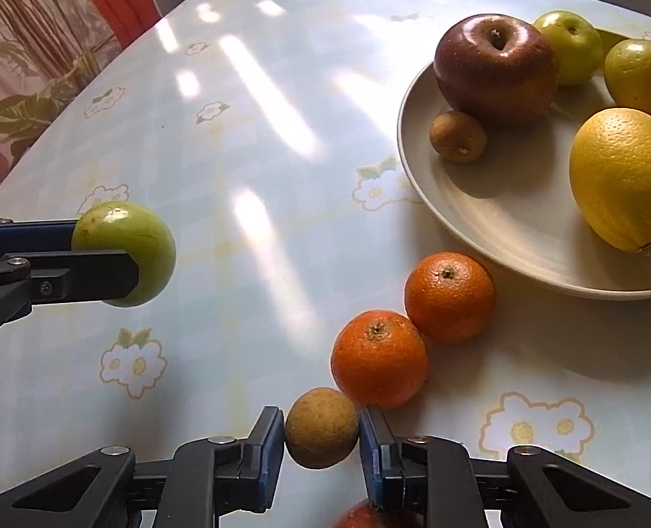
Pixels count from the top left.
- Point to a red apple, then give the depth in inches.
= (x=494, y=67), 8.5 inches
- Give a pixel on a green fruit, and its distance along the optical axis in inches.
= (x=150, y=241), 7.7 inches
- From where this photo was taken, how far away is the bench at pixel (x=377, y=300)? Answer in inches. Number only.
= not in view
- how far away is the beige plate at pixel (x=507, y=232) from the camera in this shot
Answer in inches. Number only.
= 8.8
